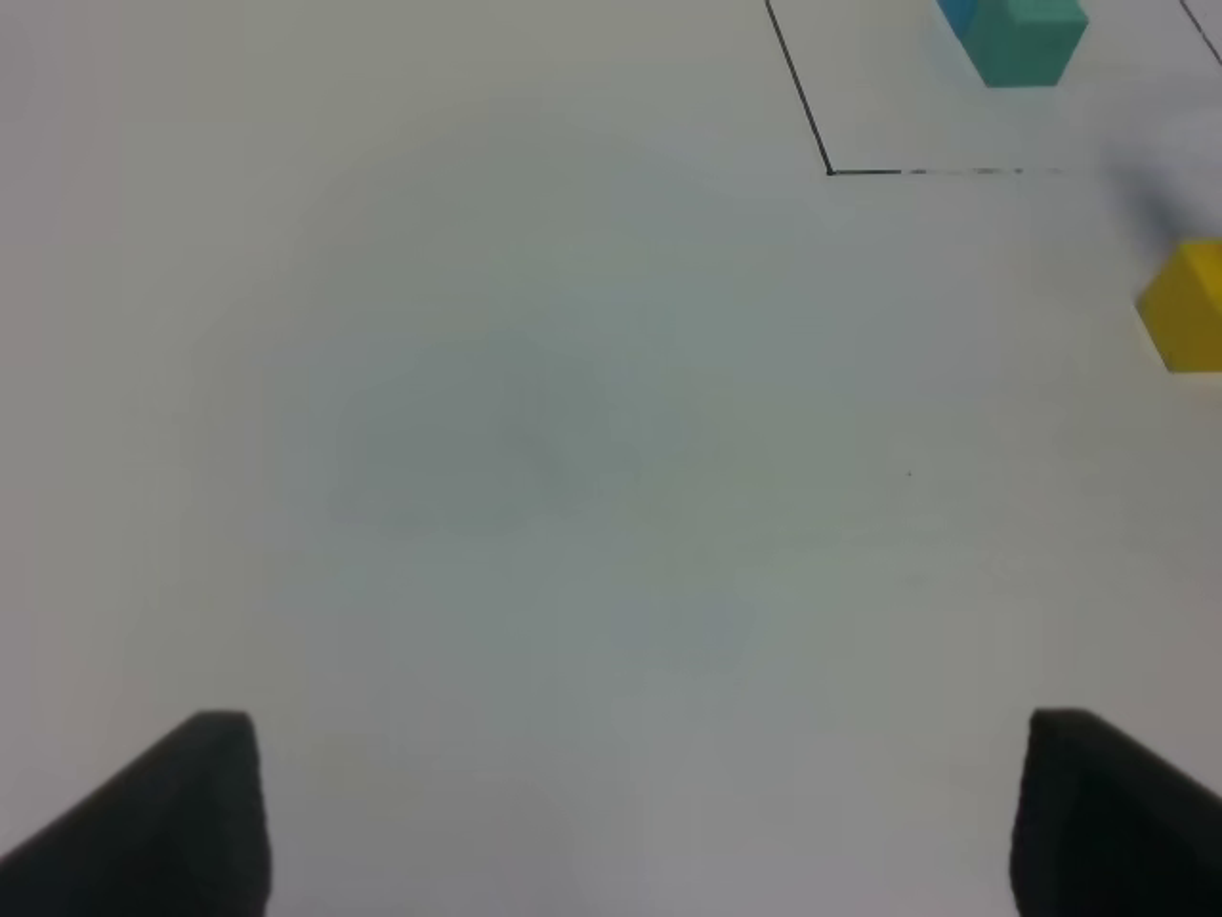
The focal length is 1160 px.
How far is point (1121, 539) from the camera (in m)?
0.416
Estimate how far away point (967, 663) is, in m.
0.382
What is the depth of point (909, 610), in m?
0.393
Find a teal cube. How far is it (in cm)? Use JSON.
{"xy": [1020, 42], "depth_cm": 58.7}
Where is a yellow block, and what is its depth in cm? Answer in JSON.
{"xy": [1180, 304], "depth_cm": 48.4}
